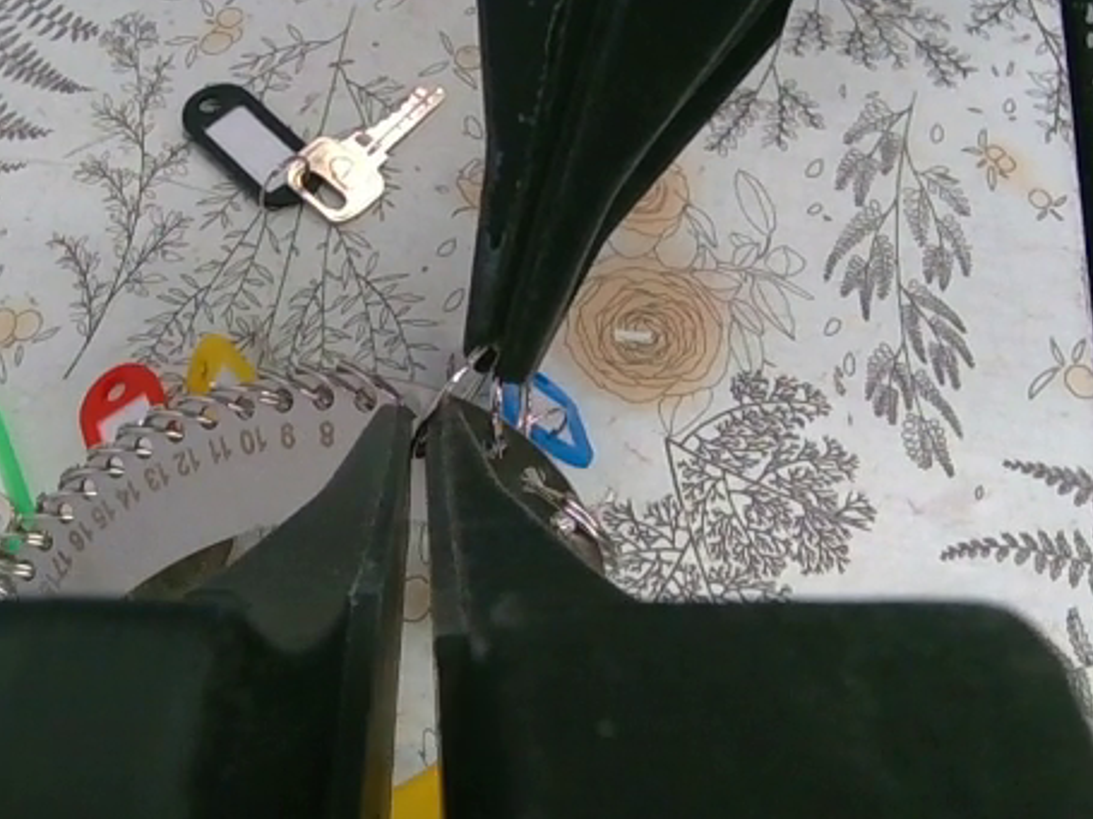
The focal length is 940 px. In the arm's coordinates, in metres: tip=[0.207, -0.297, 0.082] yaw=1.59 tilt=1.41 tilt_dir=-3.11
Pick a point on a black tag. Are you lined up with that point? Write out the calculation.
Black tag: pixel (227, 121)
Spot straight below the gripper: (434, 546)
Gap right in the image ≈ -0.058 m
Gap up in the image ≈ 0.119 m
Image right, in the arm's axes = (cos(yaw), sin(yaw)) = (cos(1.59), sin(1.59)) = (-0.019, 1.000)
Image up, in the arm's axes = (-sin(yaw), cos(yaw)) = (-1.000, -0.019)
Move = gap right × image right + gap up × image up = -0.058 × (-0.019, 1.000) + 0.119 × (-1.000, -0.019) = (-0.118, -0.060) m
New position = tip + move = (0.207, -0.297) + (-0.118, -0.060) = (0.089, -0.357) m
Length of the move = √((-0.118)² + (-0.060)²) = 0.132 m
Lined up (within 0.02 m)? 0.132 ≥ 0.02, so no
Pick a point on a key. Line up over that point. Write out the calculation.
Key: pixel (332, 174)
Spot straight below the gripper: (434, 546)
Gap right in the image ≈ -0.026 m
Gap up in the image ≈ 0.099 m
Image right, in the arm's axes = (cos(yaw), sin(yaw)) = (cos(1.59), sin(1.59)) = (-0.019, 1.000)
Image up, in the arm's axes = (-sin(yaw), cos(yaw)) = (-1.000, -0.019)
Move = gap right × image right + gap up × image up = -0.026 × (-0.019, 1.000) + 0.099 × (-1.000, -0.019) = (-0.099, -0.028) m
New position = tip + move = (0.207, -0.297) + (-0.099, -0.028) = (0.108, -0.325) m
Length of the move = √((-0.099)² + (-0.028)²) = 0.103 m
Lined up before the move (within 0.02 m)? 0.103 ≥ 0.02, so no
